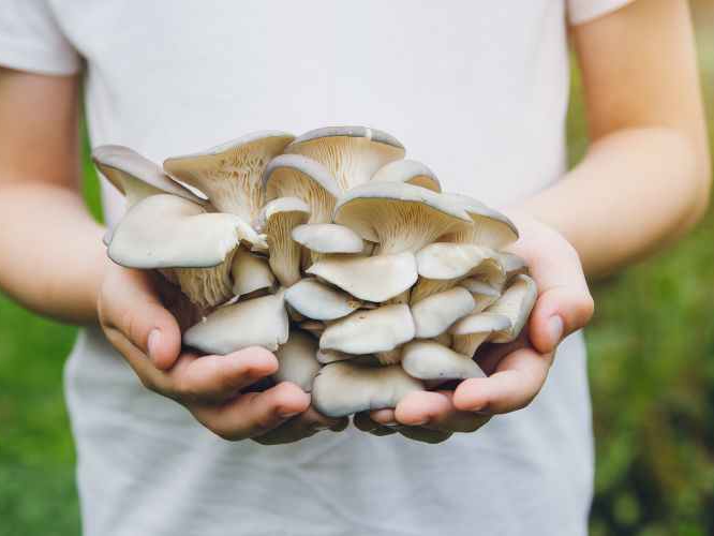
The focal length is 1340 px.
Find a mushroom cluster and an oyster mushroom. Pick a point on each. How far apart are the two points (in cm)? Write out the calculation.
Mushroom cluster: pixel (324, 258), depth ≈ 56.6 cm
Oyster mushroom: pixel (182, 244), depth ≈ 54.1 cm
Gap in the image plane ≈ 5.7 cm
Depth gap = 56.6 − 54.1 = 2.5 cm
Straight-line distance = √(gap in the image plane² + depth gap²) = √(5.7² + 2.5²) = 6.2 cm
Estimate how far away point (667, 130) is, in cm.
70.4
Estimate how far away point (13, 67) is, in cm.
70.7
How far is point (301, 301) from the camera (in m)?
0.55
